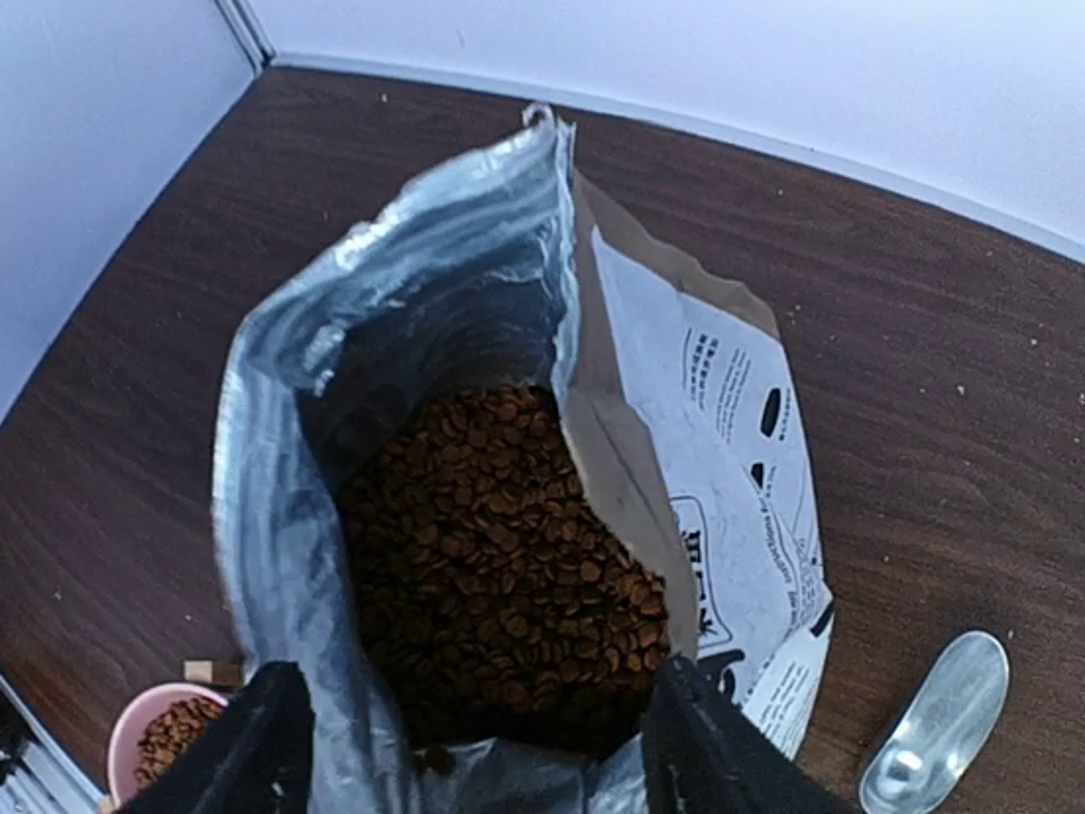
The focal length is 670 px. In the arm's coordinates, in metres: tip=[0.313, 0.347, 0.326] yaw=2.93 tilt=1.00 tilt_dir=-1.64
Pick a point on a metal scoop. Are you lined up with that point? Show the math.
Metal scoop: pixel (942, 730)
Going straight down, the gripper lands at: (565, 704)
Offset right in the picture ~ 0.194 m
Offset up in the picture ~ -0.049 m
Picture right, in the arm's axes = (cos(yaw), sin(yaw)) = (cos(2.93), sin(2.93)) = (-0.978, 0.210)
Picture up, in the arm's axes = (-sin(yaw), cos(yaw)) = (-0.210, -0.978)
Move = offset right * picture right + offset up * picture up = 0.194 * (-0.978, 0.210) + (-0.049) * (-0.210, -0.978) = (-0.179, 0.089) m
New position = tip + move = (0.313, 0.347) + (-0.179, 0.089) = (0.134, 0.436) m
Length of the move = sqrt((-0.179)**2 + 0.089**2) = 0.200 m
Lined up (within 0.02 m)? 0.200 >= 0.02, so no
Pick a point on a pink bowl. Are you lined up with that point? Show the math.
Pink bowl: pixel (156, 700)
Going straight down, the gripper lands at: (565, 704)
Offset right in the picture ~ -0.273 m
Offset up in the picture ~ -0.006 m
Picture right, in the arm's axes = (cos(yaw), sin(yaw)) = (cos(2.93), sin(2.93)) = (-0.978, 0.210)
Picture up, in the arm's axes = (-sin(yaw), cos(yaw)) = (-0.210, -0.978)
Move = offset right * picture right + offset up * picture up = -0.273 * (-0.978, 0.210) + (-0.006) * (-0.210, -0.978) = (0.268, -0.051) m
New position = tip + move = (0.313, 0.347) + (0.268, -0.051) = (0.581, 0.296) m
Length of the move = sqrt(0.268**2 + (-0.051)**2) = 0.273 m
Lined up (within 0.02 m)? 0.273 >= 0.02, so no
